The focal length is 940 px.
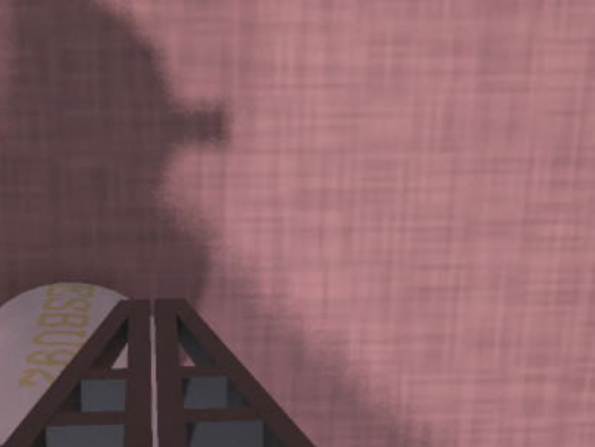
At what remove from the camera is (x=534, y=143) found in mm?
290

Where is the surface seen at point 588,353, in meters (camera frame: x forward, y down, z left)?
(0.314, 0.041, -0.091)

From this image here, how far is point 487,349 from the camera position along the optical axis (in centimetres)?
30.9

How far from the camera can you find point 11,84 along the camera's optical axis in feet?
0.86

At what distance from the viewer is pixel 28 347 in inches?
9.35

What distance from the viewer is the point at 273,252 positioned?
0.950 feet

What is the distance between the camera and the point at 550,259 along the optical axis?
0.30m

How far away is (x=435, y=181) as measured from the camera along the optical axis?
0.950ft

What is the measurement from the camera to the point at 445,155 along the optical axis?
11.32 inches

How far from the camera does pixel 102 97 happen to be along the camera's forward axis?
268mm
